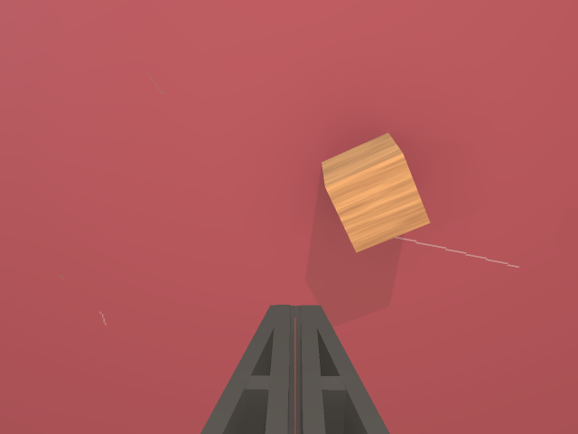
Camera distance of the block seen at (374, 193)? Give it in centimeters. 14.8 centimeters
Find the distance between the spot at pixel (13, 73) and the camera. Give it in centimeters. 16.1 centimeters
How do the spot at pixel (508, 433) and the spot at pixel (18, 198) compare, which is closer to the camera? the spot at pixel (18, 198)
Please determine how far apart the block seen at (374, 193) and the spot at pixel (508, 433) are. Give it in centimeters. 15.8 centimeters
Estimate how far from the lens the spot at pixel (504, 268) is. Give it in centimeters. 18.8 centimeters
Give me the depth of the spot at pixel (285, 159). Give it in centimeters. 17.1 centimeters
